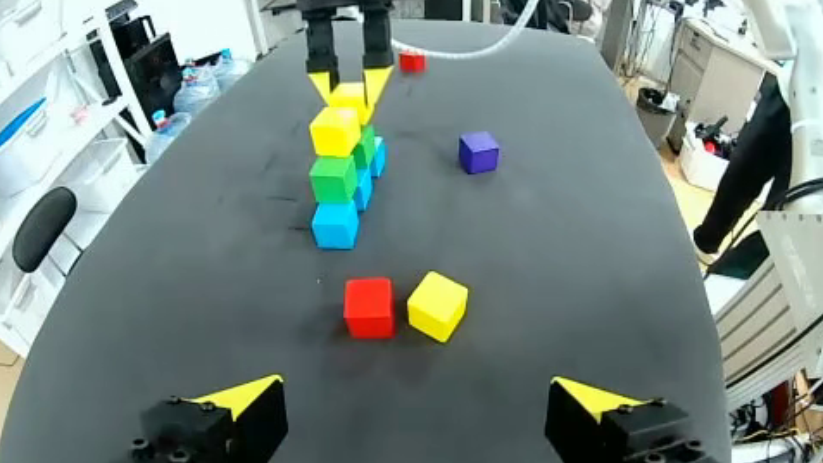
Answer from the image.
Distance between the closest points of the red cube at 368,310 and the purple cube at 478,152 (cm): 15.9 centimetres
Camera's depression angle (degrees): 48°
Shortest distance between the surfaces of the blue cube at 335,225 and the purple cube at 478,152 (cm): 12.3 centimetres
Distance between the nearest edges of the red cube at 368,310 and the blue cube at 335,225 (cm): 5.2 centimetres
